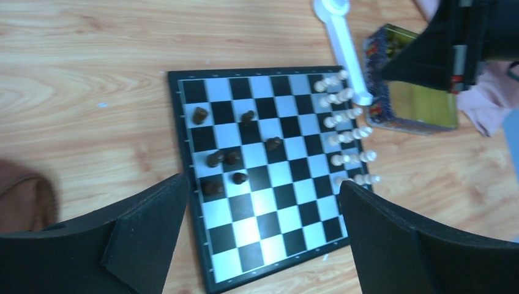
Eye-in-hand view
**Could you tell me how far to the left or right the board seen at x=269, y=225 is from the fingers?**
right: 7mm

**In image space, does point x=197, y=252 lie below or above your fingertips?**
below

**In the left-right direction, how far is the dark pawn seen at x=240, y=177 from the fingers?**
left: 31mm

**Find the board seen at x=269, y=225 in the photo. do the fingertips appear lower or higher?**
higher

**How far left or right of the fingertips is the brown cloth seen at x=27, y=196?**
left: 225mm

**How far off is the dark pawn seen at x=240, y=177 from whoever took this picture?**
333mm

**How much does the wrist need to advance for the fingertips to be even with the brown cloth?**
40mm

